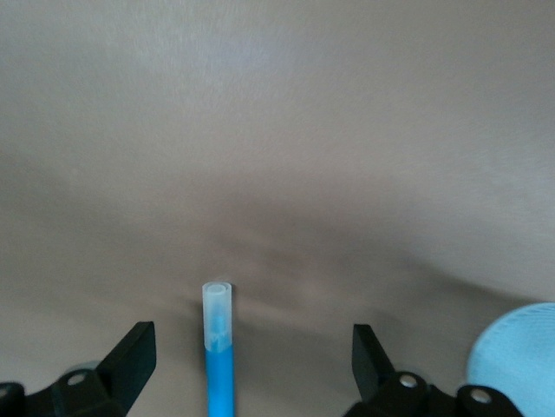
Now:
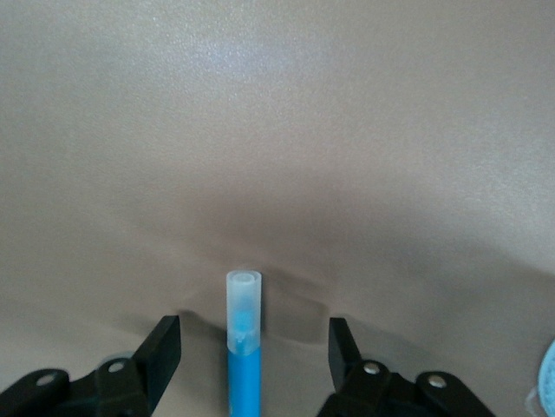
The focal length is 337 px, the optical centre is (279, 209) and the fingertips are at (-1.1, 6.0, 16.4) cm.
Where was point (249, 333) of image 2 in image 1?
[222, 334]
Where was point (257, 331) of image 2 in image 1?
[229, 332]
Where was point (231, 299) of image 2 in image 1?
[206, 306]
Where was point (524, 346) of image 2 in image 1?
[453, 343]
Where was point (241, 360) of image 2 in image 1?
[215, 356]
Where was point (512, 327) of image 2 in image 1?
[443, 328]
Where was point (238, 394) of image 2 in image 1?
[214, 384]
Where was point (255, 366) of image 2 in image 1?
[228, 360]
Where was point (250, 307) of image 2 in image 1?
[222, 312]
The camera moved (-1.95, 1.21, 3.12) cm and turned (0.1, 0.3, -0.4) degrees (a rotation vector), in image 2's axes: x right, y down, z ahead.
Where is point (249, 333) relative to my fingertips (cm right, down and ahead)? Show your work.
In image 1: (222, 334)
Lens distortion: small
Corrected for the turn = (222, 334) rotated by (-0.1, -0.3, 0.4) degrees = (219, 334)
Disparity in x = 219 − 249 = -30 px
Pixels from centre = 219 − 279 = -60 px
Depth = (focal length × move right − pixels from centre × move ahead) ÷ disparity = (337 × (-1.95) − (-60) × 3.12) ÷ (-30) = (-657.15 − (-187.2)) ÷ (-30) = -469.95 ÷ (-30) = 15.7 cm
Right of the camera = (x − centre x) × depth ÷ focal length = (249 − 279) × 15.7 ÷ 337 = -1.4 cm
Down from the camera = (y − centre y) × depth ÷ focal length = (333 − 209) × 15.7 ÷ 337 = 5.8 cm
From the fingertips = (right, down, depth) − fingertips = (-1.4, 5.8, 15.7) − (-1.1, 6.0, 16.4) = (-0.3, -0.2, -0.7) cm
Between the fingers? yes
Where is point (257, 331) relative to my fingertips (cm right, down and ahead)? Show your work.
In image 1: (229, 332)
Lens distortion: small
Corrected for the turn = (229, 332) rotated by (-0.1, -0.3, 0.4) degrees = (226, 332)
Disparity in x = 226 − 257 = -31 px
Pixels from centre = 226 − 279 = -53 px
Depth = (focal length × move right − pixels from centre × move ahead) ÷ disparity = (337 × (-1.95) − (-53) × 3.12) ÷ (-31) = (-657.15 − (-165.36)) ÷ (-31) = -491.79 ÷ (-31) = 15.9 cm
Right of the camera = (x − centre x) × depth ÷ focal length = (257 − 279) × 15.9 ÷ 337 = -1.0 cm
Down from the camera = (y − centre y) × depth ÷ focal length = (331 − 209) × 15.9 ÷ 337 = 5.8 cm
From the fingertips = (right, down, depth) − fingertips = (-1.0, 5.8, 15.9) − (-1.1, 6.0, 16.4) = (0.1, -0.2, -0.5) cm
Between the fingers? yes
